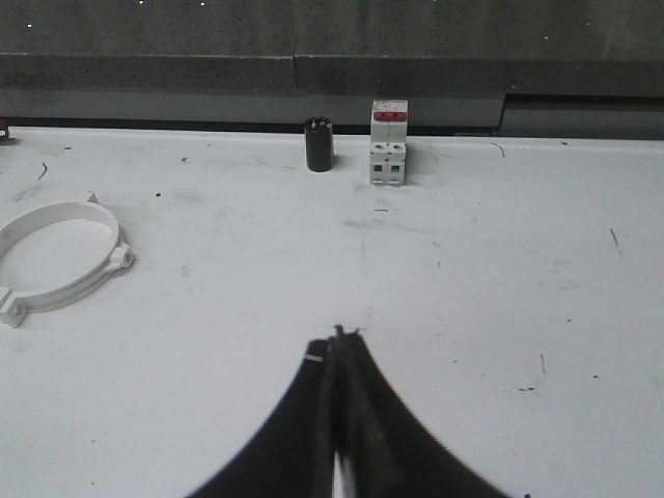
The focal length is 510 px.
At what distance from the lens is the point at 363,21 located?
599mm

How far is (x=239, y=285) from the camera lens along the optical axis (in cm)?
44.0

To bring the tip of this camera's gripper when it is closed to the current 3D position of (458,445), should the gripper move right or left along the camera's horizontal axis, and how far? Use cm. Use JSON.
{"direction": "right", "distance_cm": 8.1}

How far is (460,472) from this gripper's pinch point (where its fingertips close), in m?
0.053

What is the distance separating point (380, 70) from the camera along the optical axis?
1.766 ft

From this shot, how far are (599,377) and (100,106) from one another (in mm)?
590

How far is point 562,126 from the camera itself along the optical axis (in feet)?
1.879

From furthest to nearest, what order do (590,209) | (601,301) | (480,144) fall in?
(480,144) → (590,209) → (601,301)

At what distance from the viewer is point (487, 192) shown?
1.689 feet

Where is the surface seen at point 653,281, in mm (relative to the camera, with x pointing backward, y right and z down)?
(-423, 266, 37)

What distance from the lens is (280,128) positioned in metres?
0.624

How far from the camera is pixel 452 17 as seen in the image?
1.959 ft

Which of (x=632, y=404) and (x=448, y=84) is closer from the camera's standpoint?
(x=632, y=404)

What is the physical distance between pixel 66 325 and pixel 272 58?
12.84 inches

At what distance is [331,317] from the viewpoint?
0.410 meters

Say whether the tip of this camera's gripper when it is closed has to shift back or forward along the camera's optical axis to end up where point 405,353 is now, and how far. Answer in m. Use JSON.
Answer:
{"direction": "forward", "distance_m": 0.267}

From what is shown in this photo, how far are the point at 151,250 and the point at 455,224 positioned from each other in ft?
0.938

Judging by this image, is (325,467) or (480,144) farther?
(480,144)

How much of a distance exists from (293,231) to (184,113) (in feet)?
0.779

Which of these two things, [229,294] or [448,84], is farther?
[448,84]

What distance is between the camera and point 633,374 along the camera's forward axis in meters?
0.364

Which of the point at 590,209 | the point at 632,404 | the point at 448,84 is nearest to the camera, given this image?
the point at 632,404

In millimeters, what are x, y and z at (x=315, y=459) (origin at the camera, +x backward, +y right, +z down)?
(-69, -2, 30)

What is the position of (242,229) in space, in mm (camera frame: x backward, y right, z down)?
(-493, -83, -7)

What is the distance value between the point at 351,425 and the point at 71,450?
1.089 feet

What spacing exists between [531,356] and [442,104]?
1.005 ft

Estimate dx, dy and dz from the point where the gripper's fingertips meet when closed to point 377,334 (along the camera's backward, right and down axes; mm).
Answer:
(-280, 35, 44)
